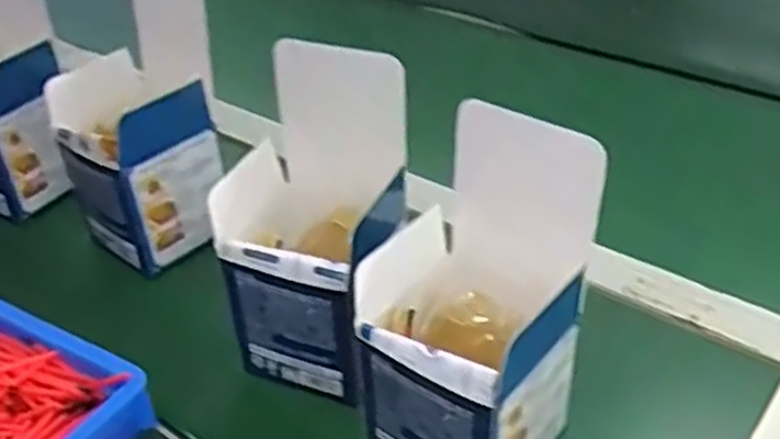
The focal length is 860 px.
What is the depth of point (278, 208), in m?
0.454
